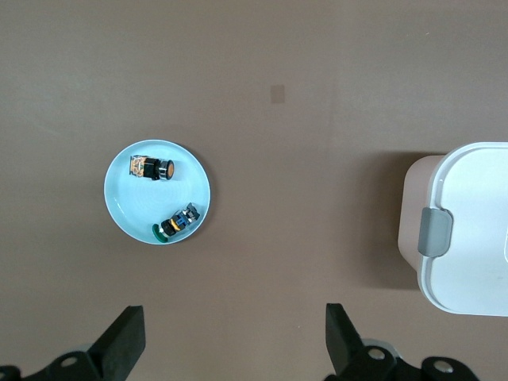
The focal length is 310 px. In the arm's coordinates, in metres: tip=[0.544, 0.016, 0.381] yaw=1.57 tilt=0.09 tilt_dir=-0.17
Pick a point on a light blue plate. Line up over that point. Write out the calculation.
Light blue plate: at (140, 202)
Going straight down, the gripper lands at: (254, 189)
Error right in the picture ≈ -0.205 m
Error up in the picture ≈ -0.021 m
Picture right, in the arm's axes = (cos(yaw), sin(yaw)) = (cos(1.57), sin(1.57)) = (0.001, 1.000)
Picture up, in the arm's axes = (-sin(yaw), cos(yaw)) = (-1.000, 0.001)
Move = error right × picture right + error up × picture up = -0.205 × (0.001, 1.000) + (-0.021) × (-1.000, 0.001) = (0.021, -0.205) m
Target = tip + move = (0.544, 0.016) + (0.021, -0.205) = (0.565, -0.189) m
Distance to move = √(0.021² + (-0.205)²) = 0.206 m
Lined up before the move (within 0.02 m)? 0.206 ≥ 0.02, so no
